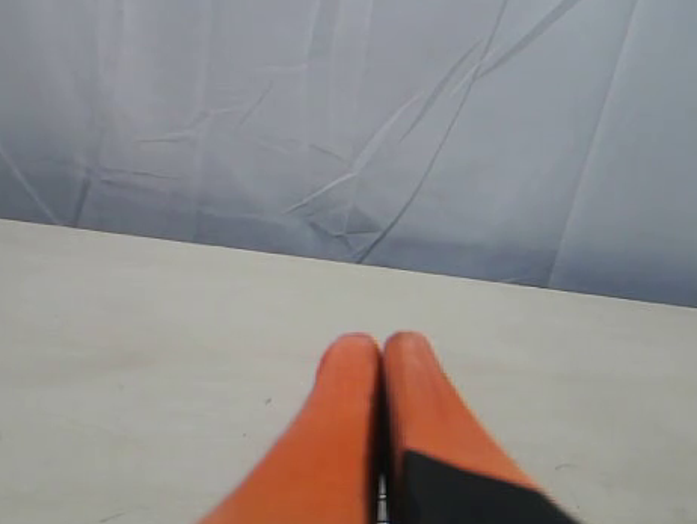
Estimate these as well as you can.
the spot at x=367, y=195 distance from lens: 0.736 m
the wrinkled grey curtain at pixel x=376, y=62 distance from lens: 0.676 m
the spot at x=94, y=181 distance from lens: 0.707 m
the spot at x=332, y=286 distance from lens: 0.654 m
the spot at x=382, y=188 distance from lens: 0.734 m
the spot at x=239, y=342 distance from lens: 0.545 m
